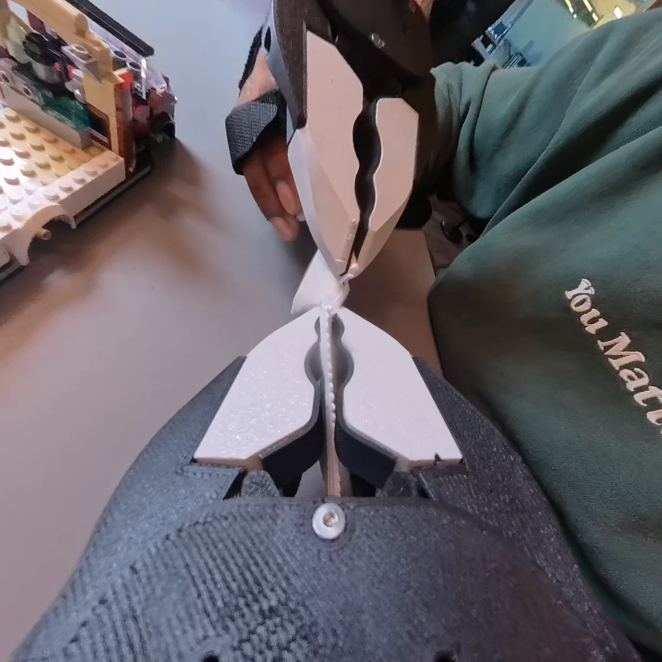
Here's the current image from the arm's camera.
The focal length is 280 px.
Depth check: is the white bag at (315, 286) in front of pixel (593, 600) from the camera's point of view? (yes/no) no
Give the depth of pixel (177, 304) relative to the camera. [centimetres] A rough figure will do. It's about 16cm away.
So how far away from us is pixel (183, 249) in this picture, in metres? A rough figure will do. I'd estimate 0.17m.
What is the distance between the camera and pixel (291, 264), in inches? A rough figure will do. I'd say 8in.
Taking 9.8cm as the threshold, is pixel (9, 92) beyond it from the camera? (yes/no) yes
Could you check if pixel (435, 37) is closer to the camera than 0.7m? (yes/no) no
